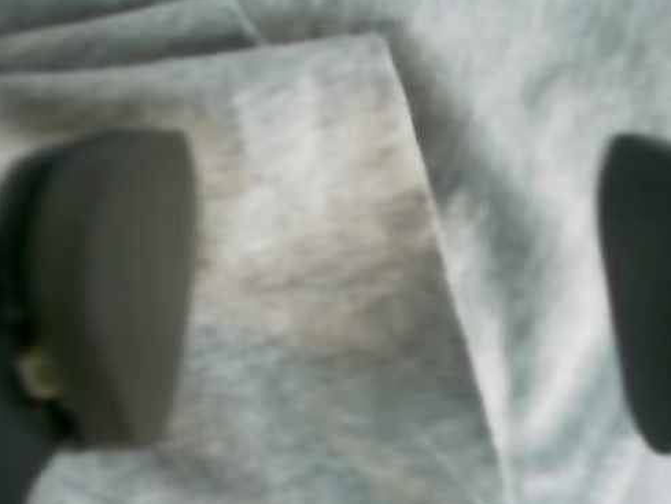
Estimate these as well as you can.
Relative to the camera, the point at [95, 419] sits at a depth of 8.7 cm.
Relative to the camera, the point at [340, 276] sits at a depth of 13.6 cm.
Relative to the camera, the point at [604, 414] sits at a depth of 13.8 cm.
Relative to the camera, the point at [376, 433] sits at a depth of 13.7 cm.
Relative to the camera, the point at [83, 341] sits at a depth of 8.1 cm.
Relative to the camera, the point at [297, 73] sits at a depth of 14.6 cm.
